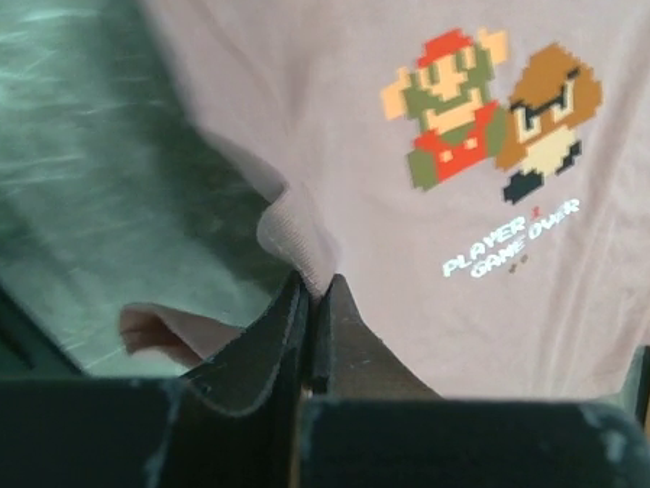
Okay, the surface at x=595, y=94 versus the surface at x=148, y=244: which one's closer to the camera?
the surface at x=148, y=244
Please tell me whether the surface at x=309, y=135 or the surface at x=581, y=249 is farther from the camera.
The farther one is the surface at x=581, y=249.
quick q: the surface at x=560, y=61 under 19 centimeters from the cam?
no
